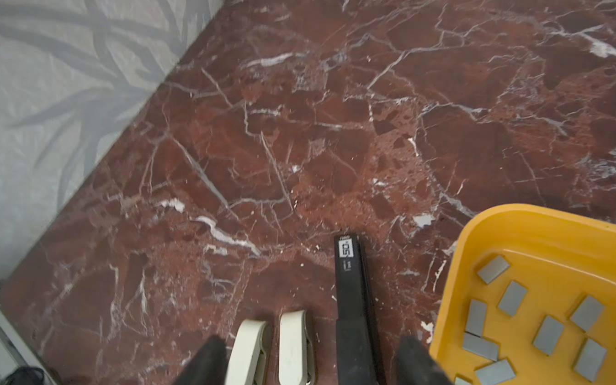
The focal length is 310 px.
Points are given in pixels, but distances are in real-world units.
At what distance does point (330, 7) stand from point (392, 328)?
20.10 inches

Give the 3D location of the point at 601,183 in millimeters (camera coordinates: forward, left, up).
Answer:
(302, -287, 9)

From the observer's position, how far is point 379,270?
330mm

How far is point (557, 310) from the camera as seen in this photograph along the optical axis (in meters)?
0.27

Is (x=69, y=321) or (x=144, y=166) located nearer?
(x=69, y=321)

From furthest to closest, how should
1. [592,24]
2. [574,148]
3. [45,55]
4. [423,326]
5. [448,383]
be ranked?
1. [45,55]
2. [592,24]
3. [574,148]
4. [423,326]
5. [448,383]

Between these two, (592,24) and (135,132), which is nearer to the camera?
(592,24)

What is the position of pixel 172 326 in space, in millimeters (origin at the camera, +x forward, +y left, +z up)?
(373, 159, -147)

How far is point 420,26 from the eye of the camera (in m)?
0.46

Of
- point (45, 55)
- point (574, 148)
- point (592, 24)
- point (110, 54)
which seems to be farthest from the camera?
point (110, 54)

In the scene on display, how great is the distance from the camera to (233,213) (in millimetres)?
418

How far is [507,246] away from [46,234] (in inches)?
25.76

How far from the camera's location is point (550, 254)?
28.1cm

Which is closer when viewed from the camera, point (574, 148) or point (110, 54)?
point (574, 148)

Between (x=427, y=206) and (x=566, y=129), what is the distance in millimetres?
169

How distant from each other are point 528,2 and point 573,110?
184 mm

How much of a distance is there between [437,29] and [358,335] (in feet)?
1.38

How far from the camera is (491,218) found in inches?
10.25

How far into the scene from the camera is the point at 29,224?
0.55 m

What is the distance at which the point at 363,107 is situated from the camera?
42.9cm

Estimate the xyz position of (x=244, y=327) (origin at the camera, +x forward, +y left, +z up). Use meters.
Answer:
(0.316, 0.064, -0.125)

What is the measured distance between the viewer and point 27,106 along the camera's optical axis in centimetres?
49.9
